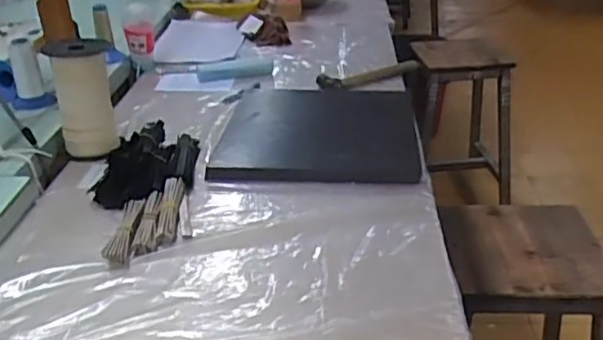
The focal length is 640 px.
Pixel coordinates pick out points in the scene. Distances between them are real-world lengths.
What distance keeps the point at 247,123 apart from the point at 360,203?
0.275 m

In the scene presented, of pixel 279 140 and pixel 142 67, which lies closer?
pixel 279 140

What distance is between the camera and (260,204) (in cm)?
81.7

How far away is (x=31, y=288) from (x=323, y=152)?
42.0 cm

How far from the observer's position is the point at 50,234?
2.502ft

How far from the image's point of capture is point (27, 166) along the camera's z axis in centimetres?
86.4

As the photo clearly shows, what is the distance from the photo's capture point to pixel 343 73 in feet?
4.052

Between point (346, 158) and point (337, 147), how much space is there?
3.5 centimetres

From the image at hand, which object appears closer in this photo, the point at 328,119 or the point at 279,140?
the point at 279,140

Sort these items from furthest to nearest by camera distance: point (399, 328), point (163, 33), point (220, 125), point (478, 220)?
point (163, 33), point (478, 220), point (220, 125), point (399, 328)

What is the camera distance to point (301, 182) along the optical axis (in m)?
0.859

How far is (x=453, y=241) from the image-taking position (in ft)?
3.644

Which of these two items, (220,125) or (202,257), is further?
(220,125)

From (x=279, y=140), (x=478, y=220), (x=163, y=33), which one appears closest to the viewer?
(x=279, y=140)

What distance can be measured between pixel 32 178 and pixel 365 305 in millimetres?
491

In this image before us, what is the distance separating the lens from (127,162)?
2.773ft

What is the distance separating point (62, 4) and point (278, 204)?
497mm

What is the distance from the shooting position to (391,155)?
89.5 cm

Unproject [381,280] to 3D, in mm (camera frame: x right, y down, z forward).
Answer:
(85, 118, 676)

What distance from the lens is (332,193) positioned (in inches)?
32.78

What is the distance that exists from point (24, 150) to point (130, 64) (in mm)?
423

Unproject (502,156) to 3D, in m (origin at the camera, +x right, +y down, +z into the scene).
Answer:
(0.630, -0.042, 1.999)

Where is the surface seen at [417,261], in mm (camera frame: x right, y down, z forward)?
(129, 102, 707)
